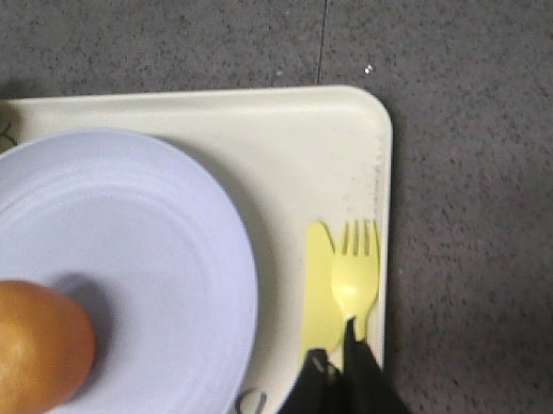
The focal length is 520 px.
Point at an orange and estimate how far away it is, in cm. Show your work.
Position in the image: (34, 353)
Opposite edges: (43, 287), (43, 412)
Size in the image = 412 - 287 = 125 px
True size ≈ 6.2 cm
Depth = focal length · true size / size in the image = 520 · 6.2 / 125 = 25.8 cm
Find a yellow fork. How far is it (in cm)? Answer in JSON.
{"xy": [354, 272], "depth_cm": 28.0}
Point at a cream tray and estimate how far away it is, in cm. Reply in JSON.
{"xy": [313, 140], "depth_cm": 31.3}
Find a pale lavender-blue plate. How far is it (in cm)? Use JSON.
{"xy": [131, 236], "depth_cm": 31.8}
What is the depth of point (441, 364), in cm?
26.8
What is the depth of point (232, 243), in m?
0.304
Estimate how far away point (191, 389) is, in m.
0.286
